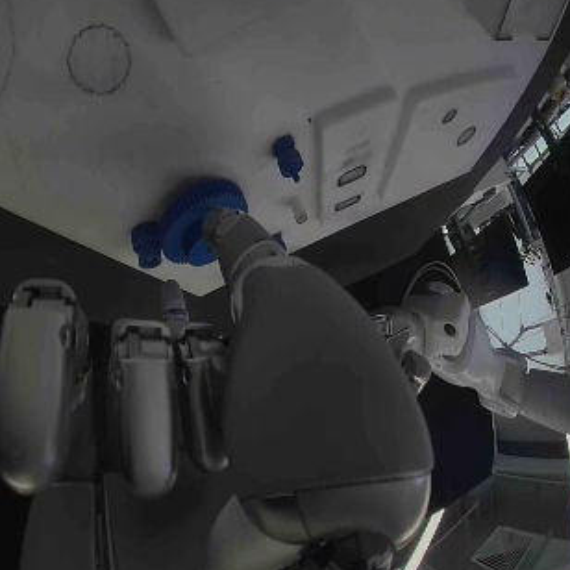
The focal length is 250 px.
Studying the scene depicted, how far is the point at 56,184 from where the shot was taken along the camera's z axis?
0.082 meters

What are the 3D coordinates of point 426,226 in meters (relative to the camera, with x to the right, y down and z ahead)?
(0.278, -0.090, 0.449)

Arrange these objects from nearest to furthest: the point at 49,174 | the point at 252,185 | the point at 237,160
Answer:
the point at 49,174
the point at 237,160
the point at 252,185

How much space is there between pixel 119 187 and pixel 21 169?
0.172ft

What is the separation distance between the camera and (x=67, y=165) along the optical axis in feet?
0.260

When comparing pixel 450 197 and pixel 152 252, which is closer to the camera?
pixel 152 252

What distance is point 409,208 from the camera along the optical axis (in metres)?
0.325

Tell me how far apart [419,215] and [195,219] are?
1.173 feet

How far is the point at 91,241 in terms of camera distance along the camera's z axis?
0.129m

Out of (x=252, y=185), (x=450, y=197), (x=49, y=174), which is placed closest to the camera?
(x=49, y=174)

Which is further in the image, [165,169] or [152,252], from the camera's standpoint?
[152,252]

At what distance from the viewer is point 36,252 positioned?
0.109 m

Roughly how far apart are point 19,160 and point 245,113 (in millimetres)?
108

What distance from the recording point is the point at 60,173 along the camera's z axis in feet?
0.260

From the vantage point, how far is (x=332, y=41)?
0.300ft

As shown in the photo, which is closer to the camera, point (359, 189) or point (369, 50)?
point (369, 50)

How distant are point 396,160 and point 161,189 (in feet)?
0.574

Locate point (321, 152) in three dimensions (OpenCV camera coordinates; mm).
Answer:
(24, -65, 147)

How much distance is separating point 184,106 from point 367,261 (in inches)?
18.33

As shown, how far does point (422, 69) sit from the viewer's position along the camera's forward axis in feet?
0.390

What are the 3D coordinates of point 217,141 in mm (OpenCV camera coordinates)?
(-33, -60, 117)

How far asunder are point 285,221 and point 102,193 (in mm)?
152

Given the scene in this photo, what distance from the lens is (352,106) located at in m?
0.127
